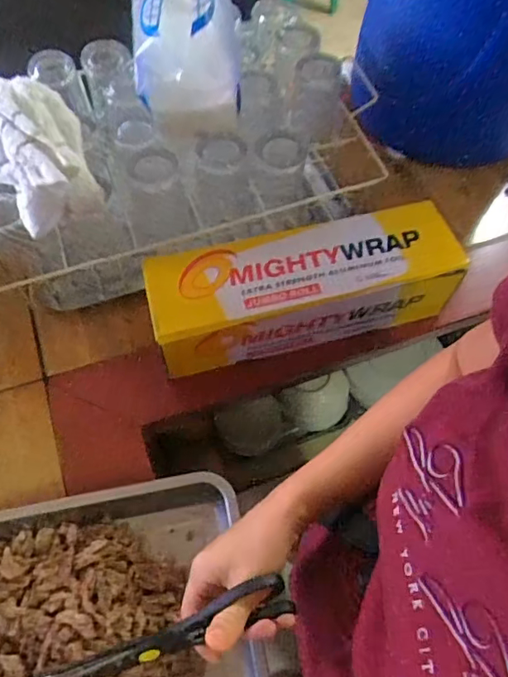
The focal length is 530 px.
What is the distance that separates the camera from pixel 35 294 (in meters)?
0.667

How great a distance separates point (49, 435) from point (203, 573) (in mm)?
286

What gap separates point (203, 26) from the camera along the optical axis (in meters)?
0.590

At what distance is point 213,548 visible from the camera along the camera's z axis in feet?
1.439

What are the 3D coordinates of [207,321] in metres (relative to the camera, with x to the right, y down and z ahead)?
(-0.049, -0.018, 0.560)

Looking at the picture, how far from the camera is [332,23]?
242.6 cm

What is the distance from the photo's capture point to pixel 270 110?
2.307 ft

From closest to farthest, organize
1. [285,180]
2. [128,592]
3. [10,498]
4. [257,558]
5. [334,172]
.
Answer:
1. [257,558]
2. [128,592]
3. [10,498]
4. [285,180]
5. [334,172]

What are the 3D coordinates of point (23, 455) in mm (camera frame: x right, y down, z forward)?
(-263, 134, 609)

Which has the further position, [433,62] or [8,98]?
[433,62]

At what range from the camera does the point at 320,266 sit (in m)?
0.595

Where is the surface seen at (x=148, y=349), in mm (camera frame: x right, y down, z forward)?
(-134, 14, 676)

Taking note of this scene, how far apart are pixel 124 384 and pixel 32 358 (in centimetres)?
11.6

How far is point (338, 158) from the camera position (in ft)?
2.494

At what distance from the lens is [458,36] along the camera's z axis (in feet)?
2.162

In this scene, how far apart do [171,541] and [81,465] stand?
0.139m

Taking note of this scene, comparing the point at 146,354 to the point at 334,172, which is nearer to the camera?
the point at 146,354

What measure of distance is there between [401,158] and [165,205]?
1.266 feet

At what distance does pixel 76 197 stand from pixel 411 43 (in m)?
0.458

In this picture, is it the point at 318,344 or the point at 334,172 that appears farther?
the point at 334,172

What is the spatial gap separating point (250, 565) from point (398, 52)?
63.6 centimetres

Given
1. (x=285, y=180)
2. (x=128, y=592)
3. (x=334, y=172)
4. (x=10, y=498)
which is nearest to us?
(x=128, y=592)

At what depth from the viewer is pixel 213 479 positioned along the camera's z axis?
0.557 metres
